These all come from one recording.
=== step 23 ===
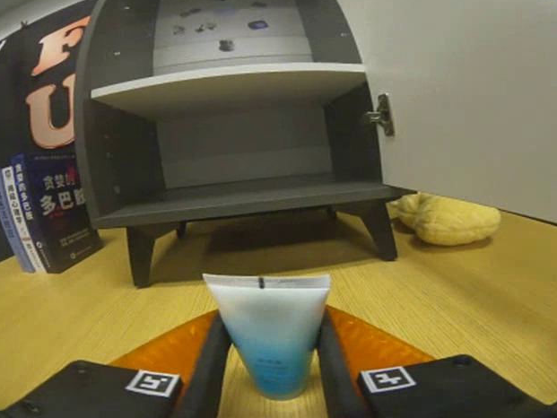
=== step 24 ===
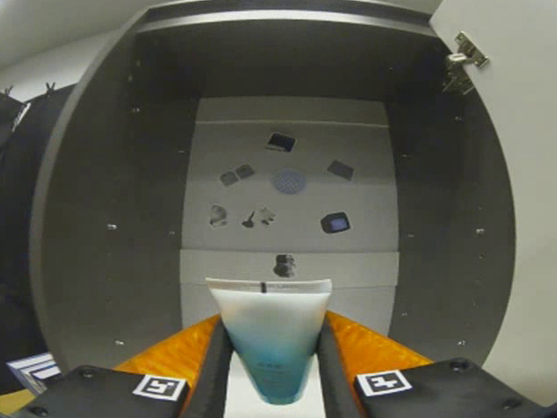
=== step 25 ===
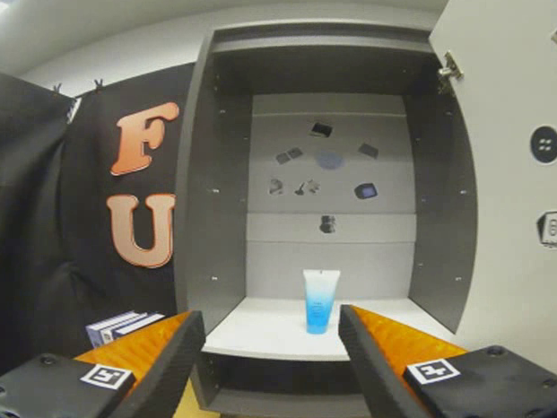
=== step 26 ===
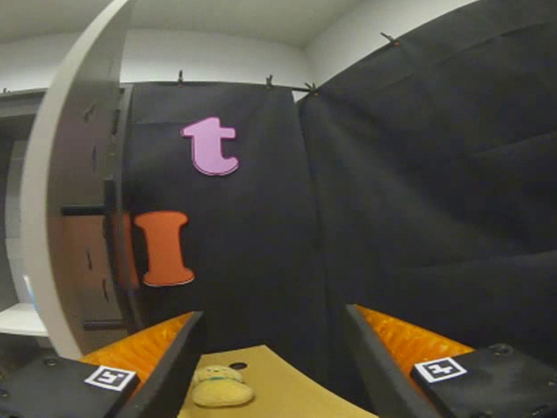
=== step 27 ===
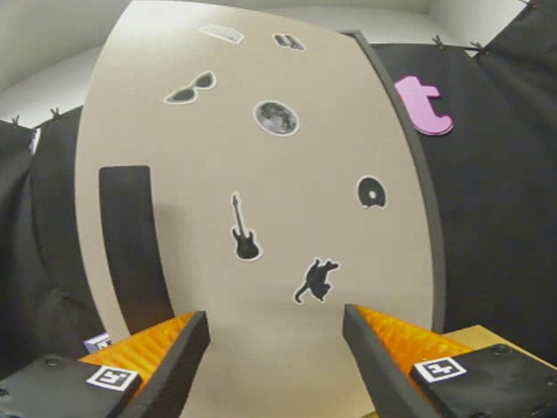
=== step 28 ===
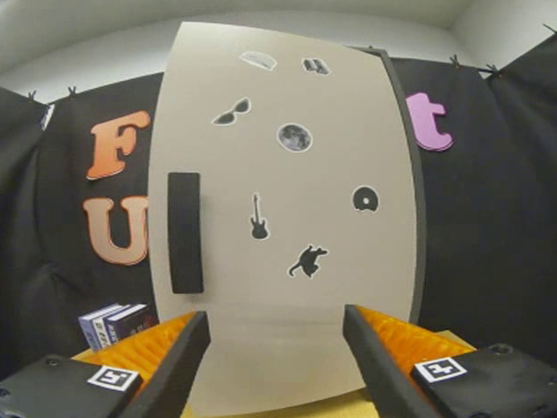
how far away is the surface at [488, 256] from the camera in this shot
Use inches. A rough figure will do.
34 inches
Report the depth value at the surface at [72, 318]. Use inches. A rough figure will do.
38 inches
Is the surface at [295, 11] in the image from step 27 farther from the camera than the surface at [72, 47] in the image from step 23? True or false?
True
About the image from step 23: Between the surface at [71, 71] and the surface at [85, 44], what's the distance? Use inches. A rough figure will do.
27 inches
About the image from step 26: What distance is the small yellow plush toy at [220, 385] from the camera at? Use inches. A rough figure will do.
25 inches
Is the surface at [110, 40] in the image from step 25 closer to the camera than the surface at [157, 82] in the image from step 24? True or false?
False
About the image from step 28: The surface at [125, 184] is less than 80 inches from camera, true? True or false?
True
